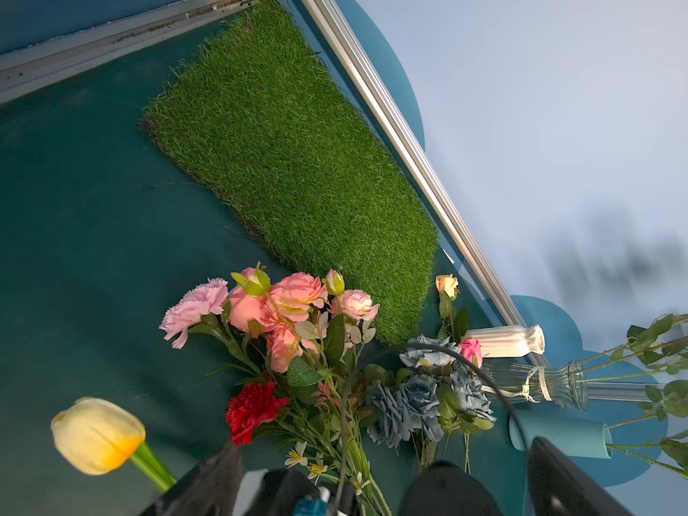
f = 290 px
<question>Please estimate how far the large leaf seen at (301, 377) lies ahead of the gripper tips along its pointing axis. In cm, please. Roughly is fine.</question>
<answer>16</answer>
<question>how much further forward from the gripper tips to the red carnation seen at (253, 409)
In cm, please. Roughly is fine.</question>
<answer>14</answer>
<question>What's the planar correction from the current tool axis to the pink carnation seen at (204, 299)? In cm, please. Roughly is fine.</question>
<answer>left: 17; down: 5</answer>
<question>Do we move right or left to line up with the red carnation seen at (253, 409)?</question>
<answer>left</answer>
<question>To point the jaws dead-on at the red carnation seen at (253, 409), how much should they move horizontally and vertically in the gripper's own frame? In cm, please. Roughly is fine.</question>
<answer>left: 13; down: 15</answer>
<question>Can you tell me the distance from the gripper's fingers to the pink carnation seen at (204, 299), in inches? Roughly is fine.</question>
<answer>10</answer>
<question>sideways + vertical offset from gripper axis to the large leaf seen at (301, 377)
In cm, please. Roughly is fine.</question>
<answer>left: 8; down: 13</answer>
